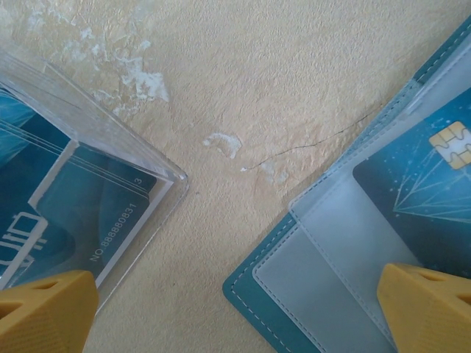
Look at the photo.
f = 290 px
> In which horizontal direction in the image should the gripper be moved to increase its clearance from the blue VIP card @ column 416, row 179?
left
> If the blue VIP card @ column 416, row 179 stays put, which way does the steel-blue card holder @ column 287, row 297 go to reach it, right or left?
right
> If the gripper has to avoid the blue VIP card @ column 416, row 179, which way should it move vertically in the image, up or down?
down
